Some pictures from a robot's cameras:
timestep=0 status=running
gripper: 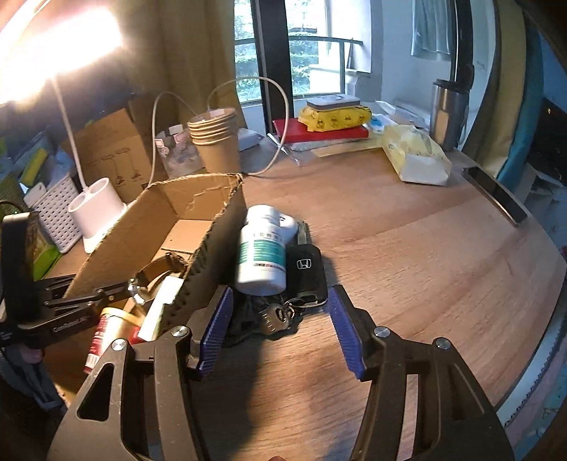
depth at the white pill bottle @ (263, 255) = 17 cm.
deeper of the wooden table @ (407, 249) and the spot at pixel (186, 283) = The wooden table @ (407, 249).
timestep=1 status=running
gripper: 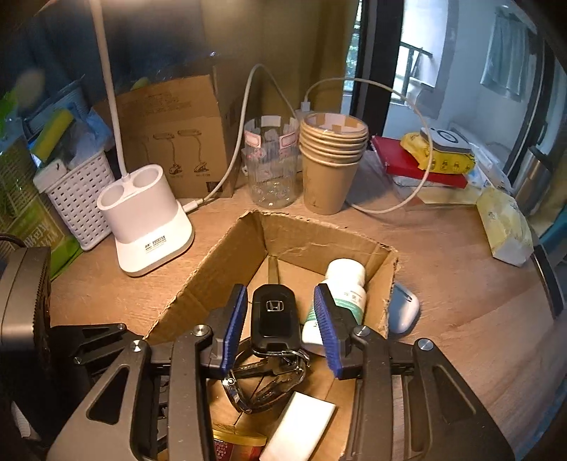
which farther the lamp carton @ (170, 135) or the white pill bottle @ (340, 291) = The lamp carton.
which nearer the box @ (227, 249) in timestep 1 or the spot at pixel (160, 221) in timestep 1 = The box @ (227, 249) in timestep 1.
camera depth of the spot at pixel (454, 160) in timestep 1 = 26 cm.
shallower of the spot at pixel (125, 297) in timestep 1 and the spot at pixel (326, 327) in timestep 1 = The spot at pixel (326, 327) in timestep 1.
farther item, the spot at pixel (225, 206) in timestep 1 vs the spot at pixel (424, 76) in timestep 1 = The spot at pixel (424, 76) in timestep 1.
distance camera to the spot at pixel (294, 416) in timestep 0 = 12 cm.
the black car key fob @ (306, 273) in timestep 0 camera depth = 19 cm.
